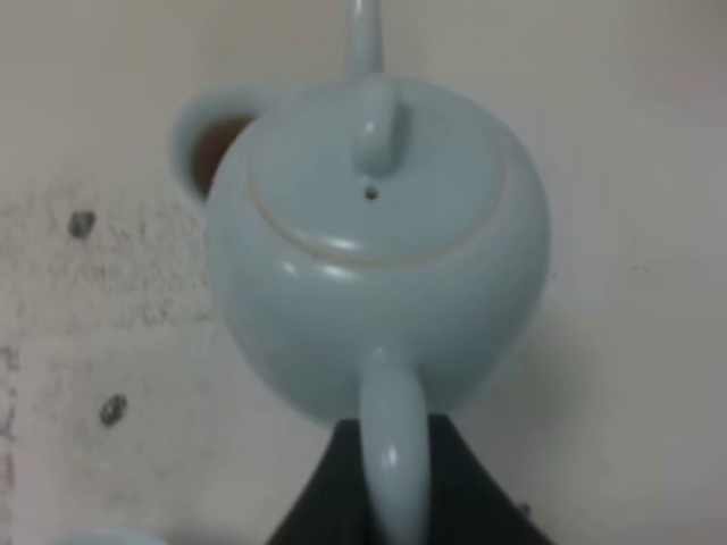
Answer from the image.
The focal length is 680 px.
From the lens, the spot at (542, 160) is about 13 in away.
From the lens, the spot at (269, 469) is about 10 in away.
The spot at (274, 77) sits 12 in from the camera.
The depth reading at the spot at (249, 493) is 10 in.
